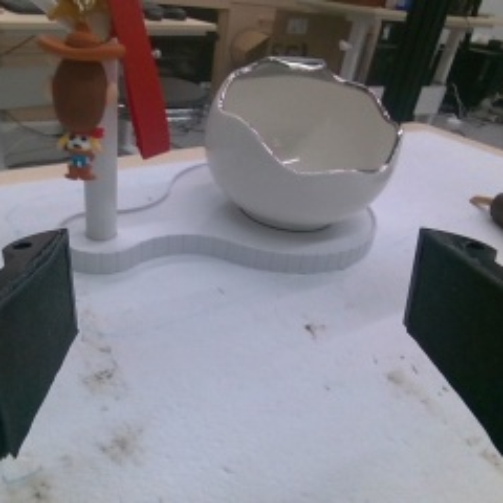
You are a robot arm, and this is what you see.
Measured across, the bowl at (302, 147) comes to 0.13 m.
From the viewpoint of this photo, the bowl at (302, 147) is 0.38 m away.
